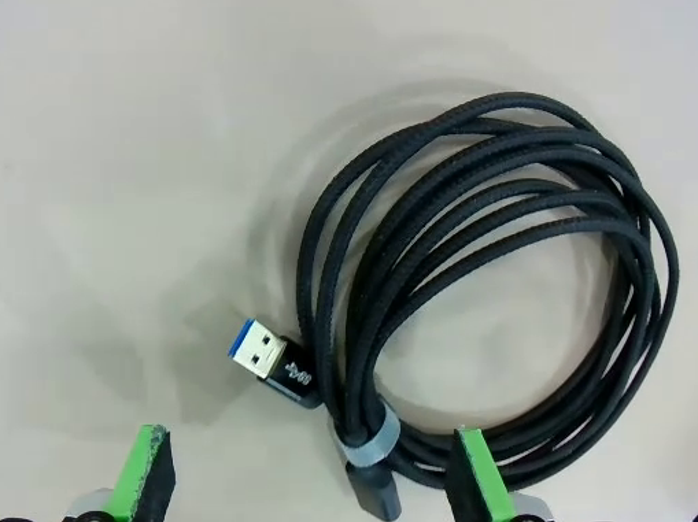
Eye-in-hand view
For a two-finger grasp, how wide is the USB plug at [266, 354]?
0.5 in
